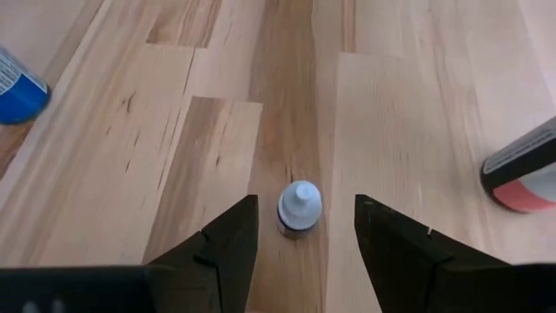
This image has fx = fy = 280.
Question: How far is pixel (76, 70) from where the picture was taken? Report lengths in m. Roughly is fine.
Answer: Depth: 0.18 m.

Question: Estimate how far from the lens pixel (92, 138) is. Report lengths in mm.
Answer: The depth is 160 mm.

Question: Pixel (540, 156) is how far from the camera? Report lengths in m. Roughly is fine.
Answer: Around 0.12 m.

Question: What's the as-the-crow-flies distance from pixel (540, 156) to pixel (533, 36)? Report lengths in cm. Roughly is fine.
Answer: Close to 14 cm.

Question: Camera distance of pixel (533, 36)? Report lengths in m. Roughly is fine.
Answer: Looks like 0.20 m.

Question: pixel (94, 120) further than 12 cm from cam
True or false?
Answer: True.

